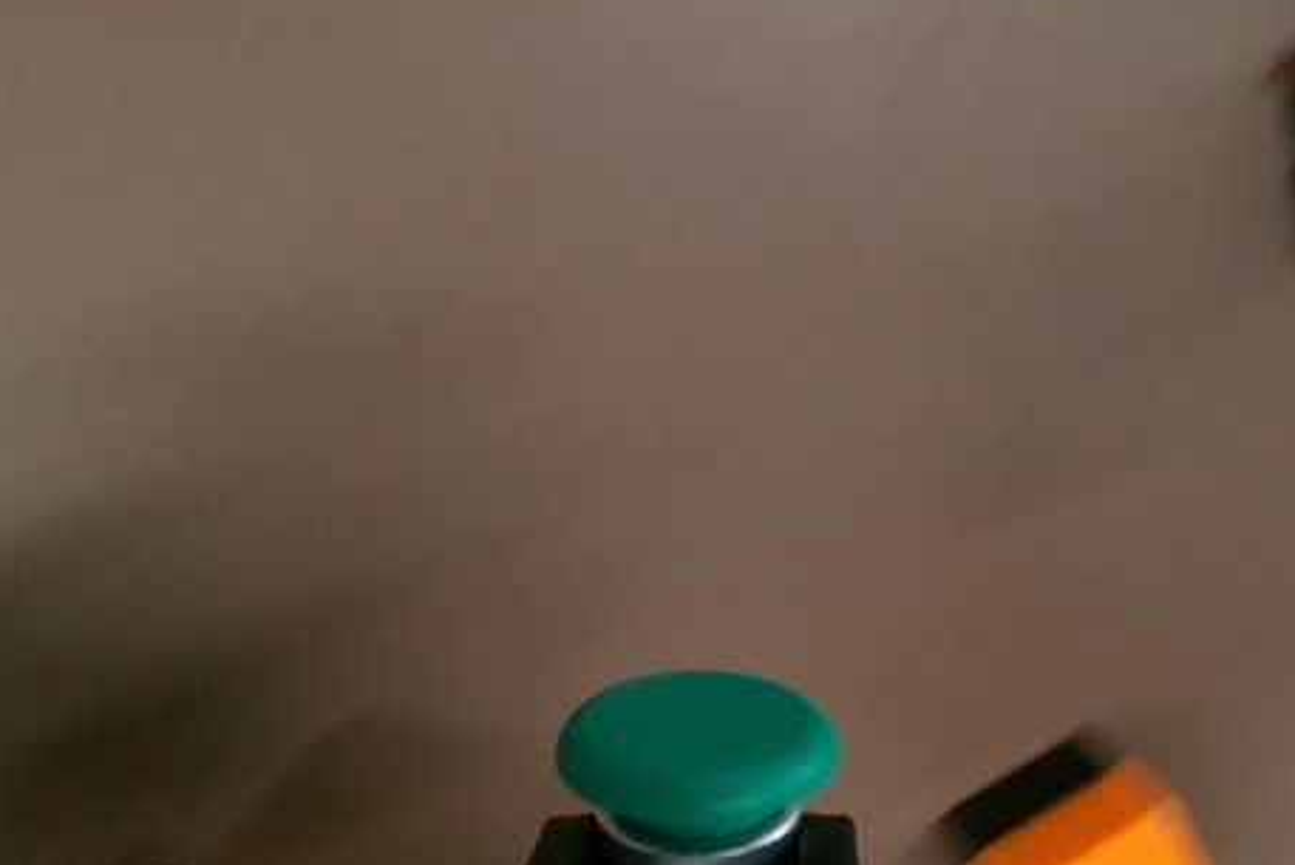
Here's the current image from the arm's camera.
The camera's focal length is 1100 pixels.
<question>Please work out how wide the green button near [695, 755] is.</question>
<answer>0.038 m</answer>
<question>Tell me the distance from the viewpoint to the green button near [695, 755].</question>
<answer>0.145 m</answer>
